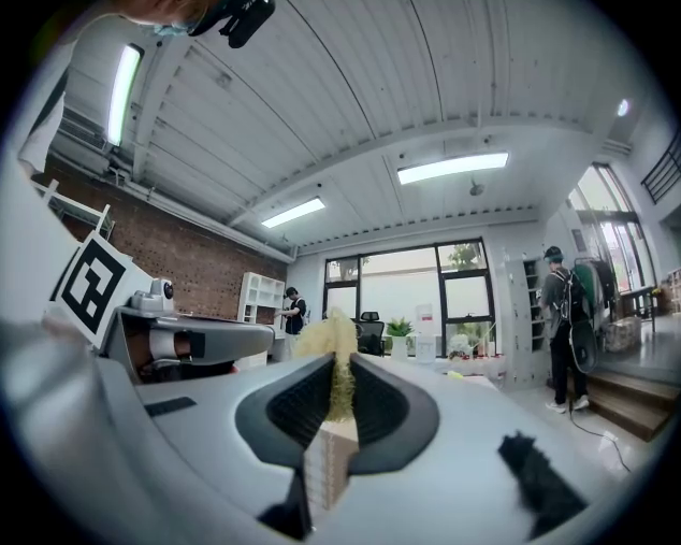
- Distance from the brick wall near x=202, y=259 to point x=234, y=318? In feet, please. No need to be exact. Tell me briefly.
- My estimate is 4 feet.
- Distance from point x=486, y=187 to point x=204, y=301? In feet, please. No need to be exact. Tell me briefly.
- My estimate is 17 feet.
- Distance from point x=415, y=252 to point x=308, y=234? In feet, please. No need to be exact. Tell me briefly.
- My estimate is 8 feet.
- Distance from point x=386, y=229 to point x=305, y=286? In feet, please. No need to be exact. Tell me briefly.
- My estimate is 8 feet.
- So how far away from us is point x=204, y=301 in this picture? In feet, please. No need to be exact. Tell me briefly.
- About 8 feet.
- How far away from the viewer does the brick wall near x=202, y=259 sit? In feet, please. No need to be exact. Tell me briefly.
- It's about 8 feet away.
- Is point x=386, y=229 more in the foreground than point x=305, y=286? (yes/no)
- yes
